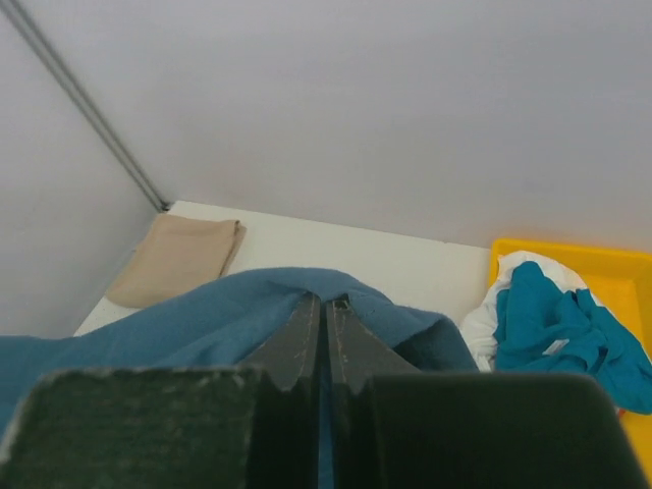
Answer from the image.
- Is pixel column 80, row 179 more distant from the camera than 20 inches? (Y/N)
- Y
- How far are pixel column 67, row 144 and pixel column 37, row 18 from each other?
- Roughly 9.1 inches in a straight line.
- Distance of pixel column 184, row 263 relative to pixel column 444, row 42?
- About 26.7 inches, straight-line.
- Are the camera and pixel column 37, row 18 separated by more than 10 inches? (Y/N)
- Y
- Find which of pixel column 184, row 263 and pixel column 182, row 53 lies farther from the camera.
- Pixel column 184, row 263 is the more distant one.
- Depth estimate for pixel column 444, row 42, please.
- The depth is 20.0 inches.
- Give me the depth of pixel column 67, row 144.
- Maybe 33.0 inches.
